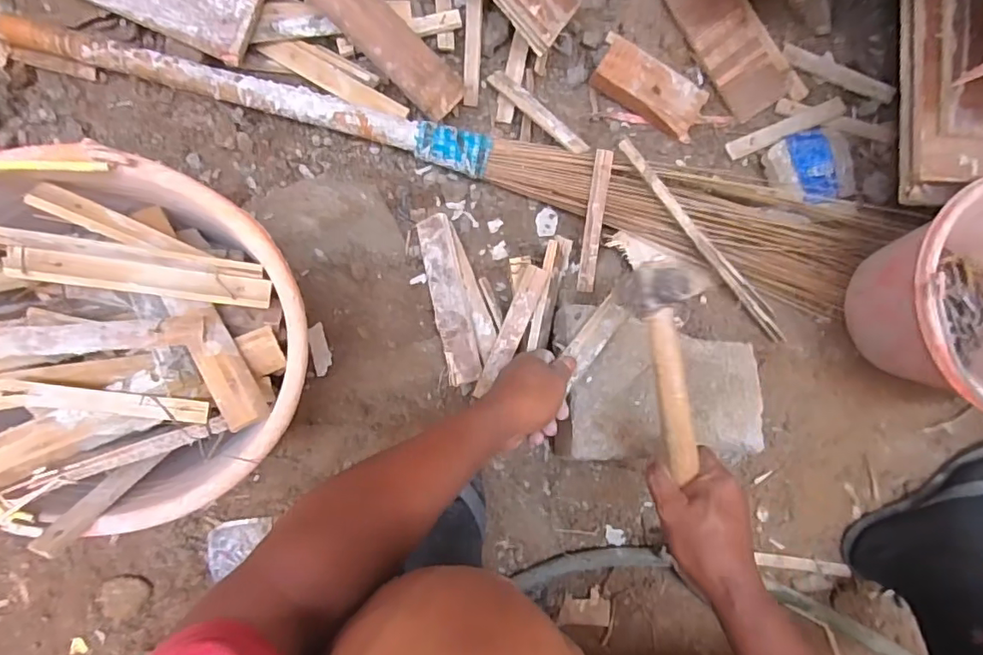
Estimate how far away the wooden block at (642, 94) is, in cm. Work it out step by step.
Edges: (601, 58), (700, 119)
Actual span ≈ 14.9 cm
Span in pixels = √((700 − 601)² + (119 − 58)²) = 116 px
Focal length ≈ 560 px
Distance from the camera = focal length × actual span / span in pixels = 560 × 14.9 / 116 = 71.9 cm
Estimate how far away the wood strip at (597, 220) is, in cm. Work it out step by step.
Edges: (605, 148), (583, 293)
Actual span ≈ 17.4 cm
Span in pixels = √((605 − 583)² + (293 − 148)²) = 147 px
Distance from the camera = focal length × actual span / span in pixels = 560 × 17.4 / 147 = 66.3 cm
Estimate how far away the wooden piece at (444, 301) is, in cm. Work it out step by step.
Edges: (431, 215), (469, 386)
Actual span ≈ 20.2 cm
Span in pixels = √((469 − 431)² + (386 − 215)²) = 175 px
Distance from the camera = focal length × actual span / span in pixels = 560 × 20.2 / 175 = 64.6 cm
